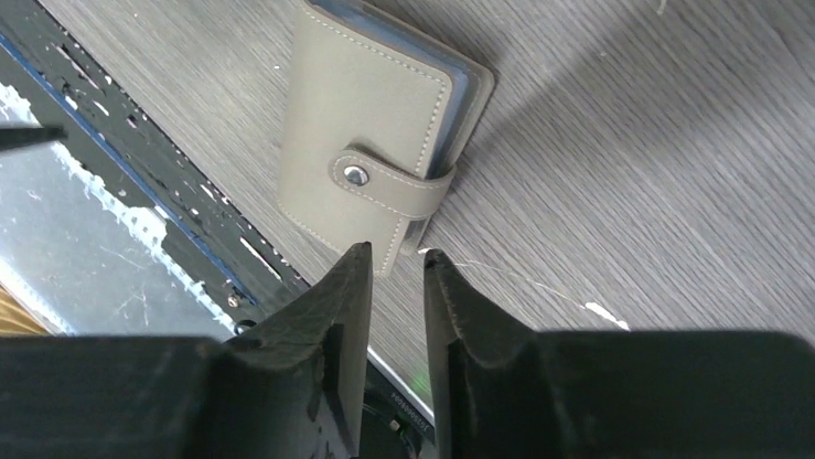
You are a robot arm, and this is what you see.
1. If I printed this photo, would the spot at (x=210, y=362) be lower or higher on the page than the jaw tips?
Lower
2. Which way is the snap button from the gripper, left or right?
Left
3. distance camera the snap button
0.185 metres
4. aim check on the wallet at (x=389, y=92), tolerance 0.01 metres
No
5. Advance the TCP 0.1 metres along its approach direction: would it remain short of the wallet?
No
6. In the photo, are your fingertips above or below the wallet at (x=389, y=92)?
Below
